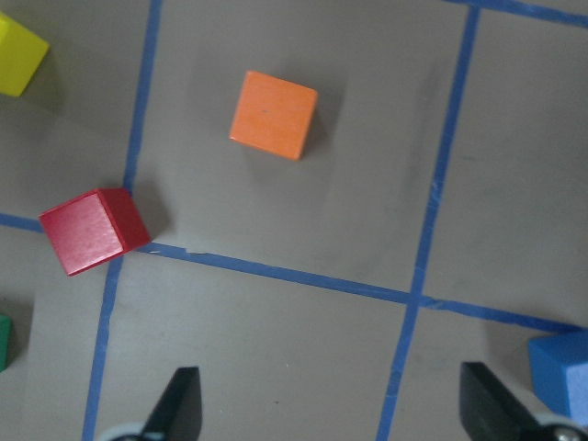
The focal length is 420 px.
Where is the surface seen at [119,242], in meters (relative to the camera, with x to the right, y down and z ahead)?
(-0.127, 0.017, 0.300)

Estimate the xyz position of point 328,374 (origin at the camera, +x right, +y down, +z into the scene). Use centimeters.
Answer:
(2.4, 13.1, 35.6)

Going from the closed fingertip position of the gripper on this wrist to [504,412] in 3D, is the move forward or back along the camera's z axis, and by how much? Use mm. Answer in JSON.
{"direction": "back", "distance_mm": 46}

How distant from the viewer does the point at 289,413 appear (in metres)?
0.359

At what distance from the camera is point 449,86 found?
0.332 metres

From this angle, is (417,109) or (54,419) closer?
(417,109)

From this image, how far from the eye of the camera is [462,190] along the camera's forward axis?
0.340 m

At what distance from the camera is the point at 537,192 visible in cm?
33.9

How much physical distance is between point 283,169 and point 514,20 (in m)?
0.213

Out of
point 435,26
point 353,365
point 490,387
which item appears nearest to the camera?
point 490,387

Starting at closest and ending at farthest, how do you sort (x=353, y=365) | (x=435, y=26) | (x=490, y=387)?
1. (x=490, y=387)
2. (x=435, y=26)
3. (x=353, y=365)

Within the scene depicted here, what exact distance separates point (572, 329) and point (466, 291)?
0.094 metres

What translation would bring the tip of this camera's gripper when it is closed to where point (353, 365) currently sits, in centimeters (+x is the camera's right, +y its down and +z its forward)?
(3.4, 6.3, 19.5)

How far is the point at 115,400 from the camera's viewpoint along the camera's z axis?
36.0cm

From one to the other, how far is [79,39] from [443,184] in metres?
0.310

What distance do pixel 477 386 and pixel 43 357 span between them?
0.360 m

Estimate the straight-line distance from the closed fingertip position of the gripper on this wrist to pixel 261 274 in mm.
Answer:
194

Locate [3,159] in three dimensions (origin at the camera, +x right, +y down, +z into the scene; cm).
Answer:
(-24.1, -4.7, 34.4)

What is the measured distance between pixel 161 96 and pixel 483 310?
0.313 metres

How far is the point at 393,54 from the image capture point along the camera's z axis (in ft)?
1.086

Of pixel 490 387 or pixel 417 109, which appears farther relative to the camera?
pixel 417 109

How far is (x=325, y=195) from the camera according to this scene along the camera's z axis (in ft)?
1.123

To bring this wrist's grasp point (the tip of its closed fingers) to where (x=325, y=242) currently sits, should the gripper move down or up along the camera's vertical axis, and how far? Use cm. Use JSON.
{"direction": "up", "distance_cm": 4.0}

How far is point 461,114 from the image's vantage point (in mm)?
334

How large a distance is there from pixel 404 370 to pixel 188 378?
26.3 centimetres

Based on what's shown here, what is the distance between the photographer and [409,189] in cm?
34.1
